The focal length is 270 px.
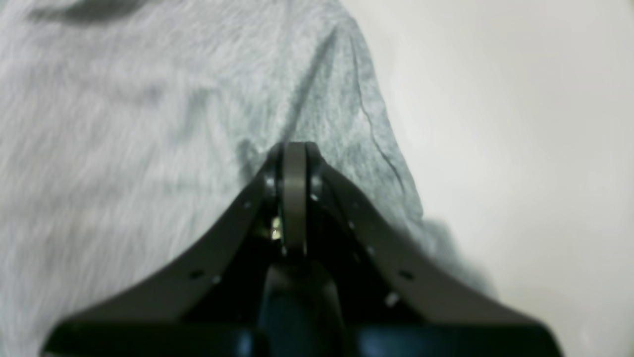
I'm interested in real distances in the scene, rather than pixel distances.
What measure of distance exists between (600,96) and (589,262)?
0.063 meters

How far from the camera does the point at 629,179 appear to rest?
3.90 inches

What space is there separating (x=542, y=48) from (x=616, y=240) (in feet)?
0.256

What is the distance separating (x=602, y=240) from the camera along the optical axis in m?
0.096

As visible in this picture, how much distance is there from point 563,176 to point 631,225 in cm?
2.9

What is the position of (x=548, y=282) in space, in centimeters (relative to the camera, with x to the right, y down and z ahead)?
(8.1, 3.7, 9.5)

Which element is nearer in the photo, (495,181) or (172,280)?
(172,280)

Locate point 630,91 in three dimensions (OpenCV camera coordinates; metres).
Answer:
(0.120, -0.034, 0.102)

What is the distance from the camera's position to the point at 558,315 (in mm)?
93

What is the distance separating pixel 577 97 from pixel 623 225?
5.1 centimetres

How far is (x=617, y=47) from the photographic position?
105 millimetres

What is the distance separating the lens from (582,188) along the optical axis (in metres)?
0.100

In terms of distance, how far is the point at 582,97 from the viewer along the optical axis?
105 millimetres

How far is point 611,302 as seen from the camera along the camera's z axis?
94mm

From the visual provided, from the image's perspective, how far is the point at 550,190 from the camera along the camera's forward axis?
100 mm

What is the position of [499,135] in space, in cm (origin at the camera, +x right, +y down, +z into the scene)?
(7.1, -1.7, 10.5)

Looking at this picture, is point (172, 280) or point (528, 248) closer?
point (172, 280)

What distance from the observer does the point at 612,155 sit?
10.0 cm

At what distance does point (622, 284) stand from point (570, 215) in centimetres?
2.9

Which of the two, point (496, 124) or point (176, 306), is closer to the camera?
point (176, 306)
